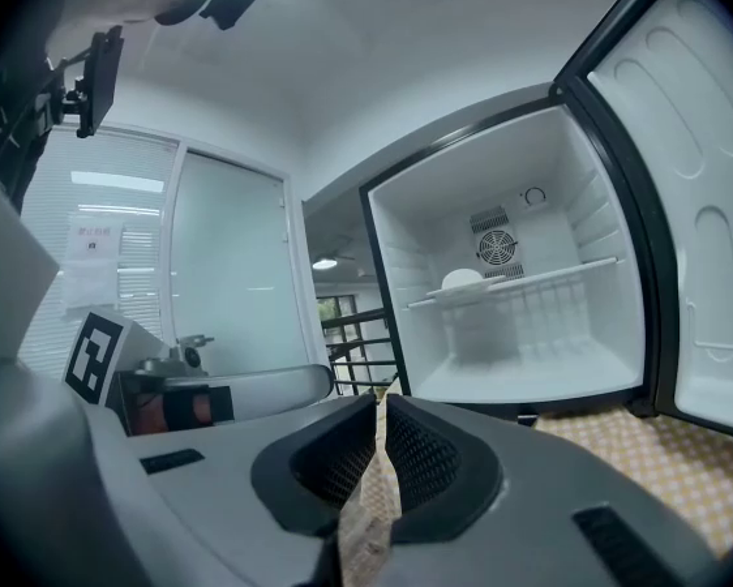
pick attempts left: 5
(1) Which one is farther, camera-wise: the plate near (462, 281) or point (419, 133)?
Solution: Looks like point (419, 133).
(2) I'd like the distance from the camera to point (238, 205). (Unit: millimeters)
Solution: It's roughly 1250 mm from the lens.
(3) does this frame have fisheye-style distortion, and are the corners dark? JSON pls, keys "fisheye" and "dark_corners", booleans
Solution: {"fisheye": true, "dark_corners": true}
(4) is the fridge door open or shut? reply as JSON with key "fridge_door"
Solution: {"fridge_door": "open"}
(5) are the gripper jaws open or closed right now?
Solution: The jaws look closed or nearly so, with just a narrow gap between the tips.
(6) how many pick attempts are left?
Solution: There are 5 pick attempts left.
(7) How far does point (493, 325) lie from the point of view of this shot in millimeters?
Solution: Roughly 411 mm.
